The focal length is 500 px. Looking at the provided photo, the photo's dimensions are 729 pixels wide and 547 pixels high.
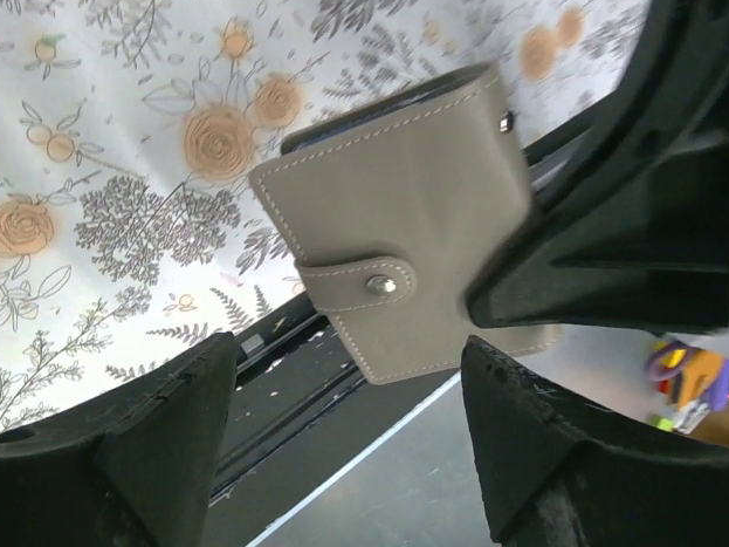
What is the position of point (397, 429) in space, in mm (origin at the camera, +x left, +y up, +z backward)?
(-27, -131, -421)

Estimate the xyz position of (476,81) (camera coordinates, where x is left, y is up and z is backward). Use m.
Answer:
(-0.030, 0.052, -0.137)

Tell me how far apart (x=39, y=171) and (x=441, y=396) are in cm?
34.1

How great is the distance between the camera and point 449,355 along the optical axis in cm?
19.4

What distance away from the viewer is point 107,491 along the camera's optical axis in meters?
0.070

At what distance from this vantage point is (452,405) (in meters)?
0.452

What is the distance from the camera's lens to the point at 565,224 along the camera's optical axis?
0.155 m

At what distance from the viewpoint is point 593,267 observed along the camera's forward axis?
15.8 cm

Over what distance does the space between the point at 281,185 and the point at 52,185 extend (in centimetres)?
14.9

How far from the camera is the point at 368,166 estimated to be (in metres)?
0.151

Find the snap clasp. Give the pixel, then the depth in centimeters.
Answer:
[379, 282], 17.1 centimeters

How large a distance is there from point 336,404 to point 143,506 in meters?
0.298

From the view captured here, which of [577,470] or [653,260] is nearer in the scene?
[577,470]

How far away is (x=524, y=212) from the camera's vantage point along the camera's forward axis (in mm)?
161

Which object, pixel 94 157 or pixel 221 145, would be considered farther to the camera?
pixel 221 145

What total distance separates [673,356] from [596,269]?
1.988 ft

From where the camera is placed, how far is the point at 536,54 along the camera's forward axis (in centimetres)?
39.0
